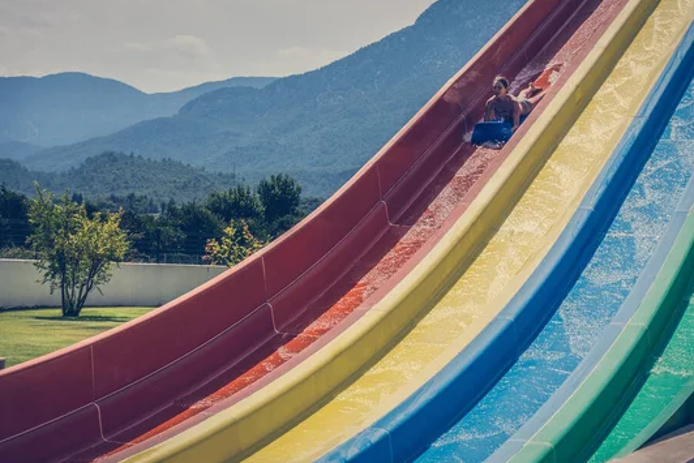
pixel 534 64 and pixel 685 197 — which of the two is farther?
pixel 534 64

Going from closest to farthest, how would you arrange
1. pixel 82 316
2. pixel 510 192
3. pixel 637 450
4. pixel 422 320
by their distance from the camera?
1. pixel 637 450
2. pixel 422 320
3. pixel 510 192
4. pixel 82 316

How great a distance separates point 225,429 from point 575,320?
2448 millimetres

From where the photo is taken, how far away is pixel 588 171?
26.0 feet

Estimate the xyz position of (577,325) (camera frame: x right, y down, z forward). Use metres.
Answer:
(1.48, 0.60, 6.33)

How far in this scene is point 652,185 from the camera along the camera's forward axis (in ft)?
25.5

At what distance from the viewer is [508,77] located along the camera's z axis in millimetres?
10215

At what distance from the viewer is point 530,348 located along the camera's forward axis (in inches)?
243

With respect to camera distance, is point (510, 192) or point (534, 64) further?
point (534, 64)

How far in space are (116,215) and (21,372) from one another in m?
19.8

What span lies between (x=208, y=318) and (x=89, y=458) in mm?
1386

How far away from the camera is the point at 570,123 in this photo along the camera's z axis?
8686mm

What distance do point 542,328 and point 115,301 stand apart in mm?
22612

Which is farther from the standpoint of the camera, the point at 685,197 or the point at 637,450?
the point at 685,197

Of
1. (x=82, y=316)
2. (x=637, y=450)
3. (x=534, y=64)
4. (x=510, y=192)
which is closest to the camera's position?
(x=637, y=450)

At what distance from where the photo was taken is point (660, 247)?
22.8 ft

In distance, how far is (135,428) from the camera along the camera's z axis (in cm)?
589

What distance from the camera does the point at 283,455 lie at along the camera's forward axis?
5.31 meters

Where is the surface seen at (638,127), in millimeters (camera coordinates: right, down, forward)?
(2465, -883, 8319)

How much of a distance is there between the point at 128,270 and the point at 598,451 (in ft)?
77.9

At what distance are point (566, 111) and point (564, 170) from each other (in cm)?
88

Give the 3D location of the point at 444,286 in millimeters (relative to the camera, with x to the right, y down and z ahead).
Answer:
(685, 386, 6925)

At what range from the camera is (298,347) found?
6.67 m
